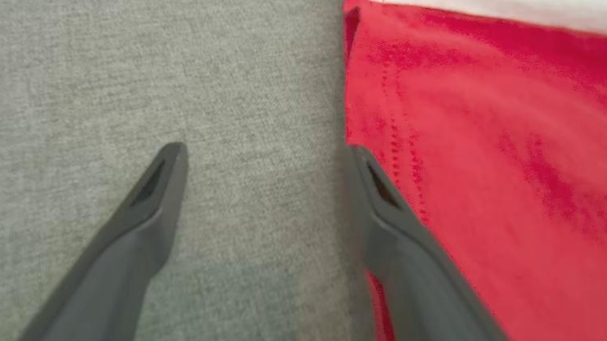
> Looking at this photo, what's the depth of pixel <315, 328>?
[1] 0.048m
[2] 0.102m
2
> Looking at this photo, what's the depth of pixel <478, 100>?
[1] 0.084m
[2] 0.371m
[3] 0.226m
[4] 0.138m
4
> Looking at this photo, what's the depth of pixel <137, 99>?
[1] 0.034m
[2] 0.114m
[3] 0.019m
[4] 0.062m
2
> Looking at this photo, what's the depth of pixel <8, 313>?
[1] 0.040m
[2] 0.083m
2
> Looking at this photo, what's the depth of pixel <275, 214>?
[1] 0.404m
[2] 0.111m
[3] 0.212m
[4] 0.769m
2
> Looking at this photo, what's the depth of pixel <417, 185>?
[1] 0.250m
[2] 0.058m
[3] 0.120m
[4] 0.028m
3
